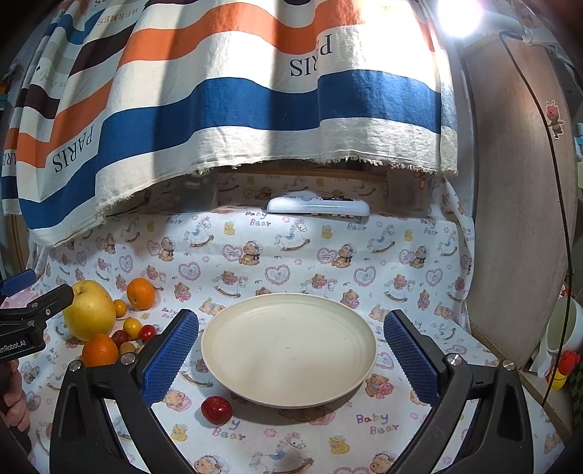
Q1. From where the camera stands, is the spot at pixel column 331, row 116 or the small red fruit at column 216, row 409 closer?
A1. the small red fruit at column 216, row 409

Q2. How far apart, point to point, are the cream plate at column 288, row 343 and the small red fruit at column 216, row 409? A rough figure will do. Say it as you would aloud.
A2. thirteen centimetres

Q3. How far off is the cream plate at column 288, row 343 from whoever took this picture? A rough figure will do. Say it as you would aloud.
A3. twenty-five centimetres

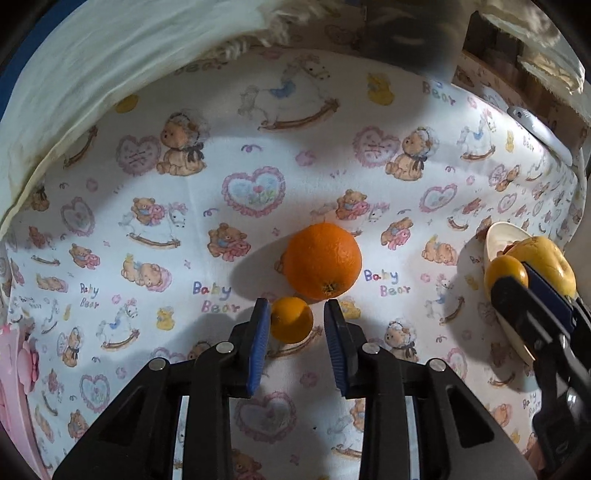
Q4. From where the camera stands, is the spot at pixel column 462, row 126 or the spot at pixel column 440, row 189 closer?
A4. the spot at pixel column 462, row 126

Q5. How far apart, point to point, are the larger orange at column 322, row 261 and the small orange at column 291, row 319? A rough figure will do. Say it as you would aloud.
A5. four centimetres

Q6. How far off is the small orange at column 291, row 319 from whoever took this picture? A rough figure will do. Say it as you would aloud.
A6. thirteen centimetres

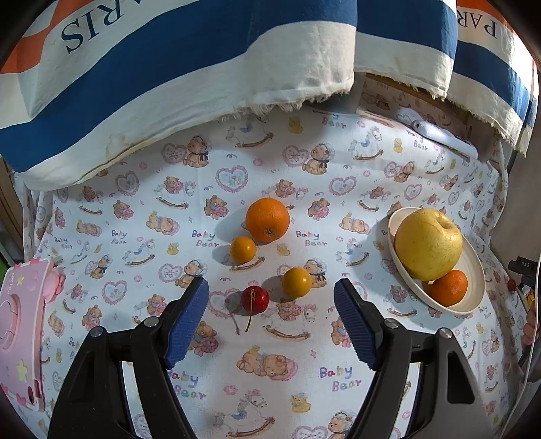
Q7. From where the camera stands, is the tablecloth at column 304, row 371 or the spot at pixel column 221, row 135 closer?
A7. the tablecloth at column 304, row 371

Q8. How far apart, point to point, are the tablecloth at column 304, row 371 and the orange at column 267, row 220? A rough figure will do. Say it as you would aloud.
A8. sixteen centimetres

Q9. How far off is the orange at column 267, row 220 from whoever took this picture? A rough figure will do. Say it as you would aloud.
A9. twenty-two centimetres

